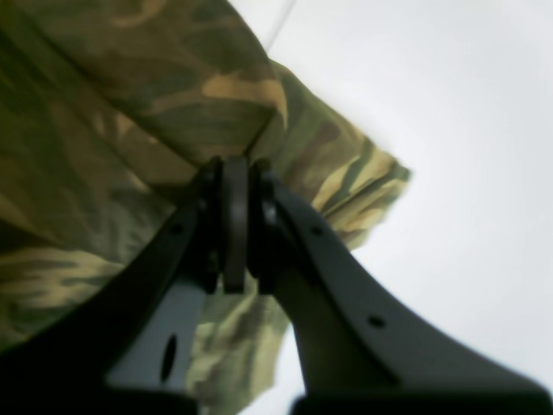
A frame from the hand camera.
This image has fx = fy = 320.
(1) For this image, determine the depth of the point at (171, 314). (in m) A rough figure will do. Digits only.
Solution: 0.07
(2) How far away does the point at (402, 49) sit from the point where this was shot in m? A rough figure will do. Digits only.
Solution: 0.18
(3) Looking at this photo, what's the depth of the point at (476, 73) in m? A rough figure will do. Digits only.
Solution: 0.20
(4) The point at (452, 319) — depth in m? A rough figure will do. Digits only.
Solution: 0.23
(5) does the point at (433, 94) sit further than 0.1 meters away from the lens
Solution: Yes
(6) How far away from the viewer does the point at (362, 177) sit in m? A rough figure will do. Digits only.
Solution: 0.19
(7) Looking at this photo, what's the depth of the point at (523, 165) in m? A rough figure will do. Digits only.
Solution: 0.22
